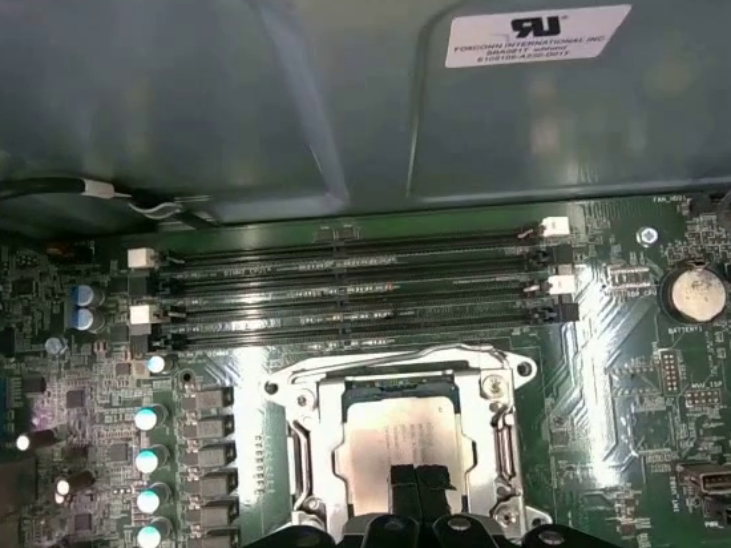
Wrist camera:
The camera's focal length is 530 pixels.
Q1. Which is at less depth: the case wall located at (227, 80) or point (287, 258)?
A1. The case wall located at (227, 80).

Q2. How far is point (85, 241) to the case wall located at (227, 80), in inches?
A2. Around 5.1 inches.

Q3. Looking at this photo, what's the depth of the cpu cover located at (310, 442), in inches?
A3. Around 7.4 inches.

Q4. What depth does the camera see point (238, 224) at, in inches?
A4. Around 8.1 inches.

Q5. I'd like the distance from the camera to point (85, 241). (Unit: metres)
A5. Around 0.208 metres.

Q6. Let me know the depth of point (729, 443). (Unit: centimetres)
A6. Around 18.7 centimetres.

